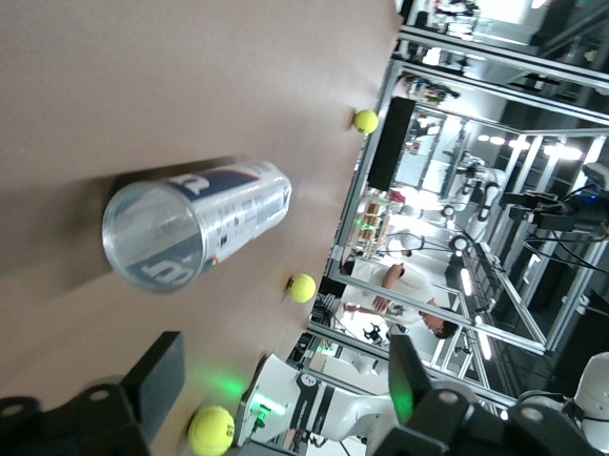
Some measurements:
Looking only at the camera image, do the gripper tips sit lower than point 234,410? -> no
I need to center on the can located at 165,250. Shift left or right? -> left
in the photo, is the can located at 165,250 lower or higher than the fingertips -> higher
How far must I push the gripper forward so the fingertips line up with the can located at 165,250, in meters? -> 0.11
